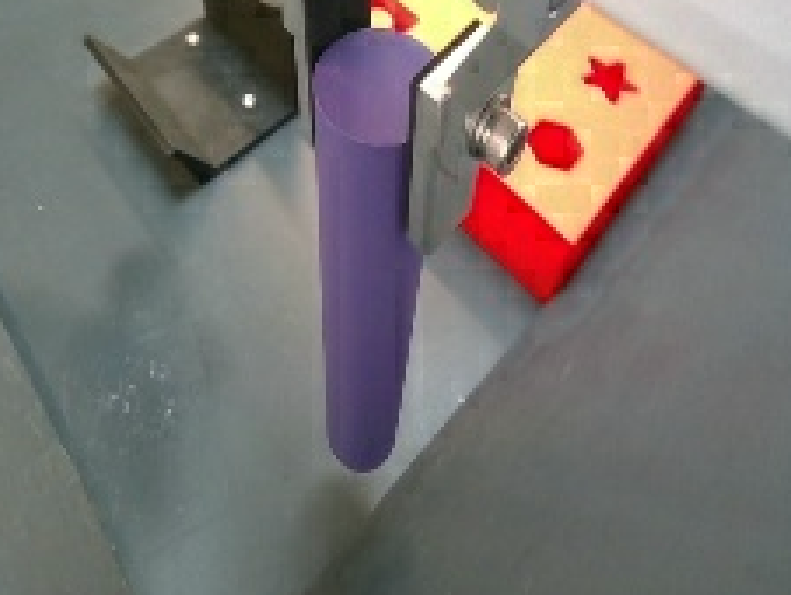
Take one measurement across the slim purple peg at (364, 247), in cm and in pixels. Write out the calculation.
Real span ≈ 14.7 cm
Opposite edges: (357, 470), (372, 33)
Apparent span = √((372 - 357)² + (470 - 33)²) = 437 px
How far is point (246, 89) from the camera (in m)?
0.42
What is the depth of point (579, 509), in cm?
20.2
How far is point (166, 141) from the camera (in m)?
0.35
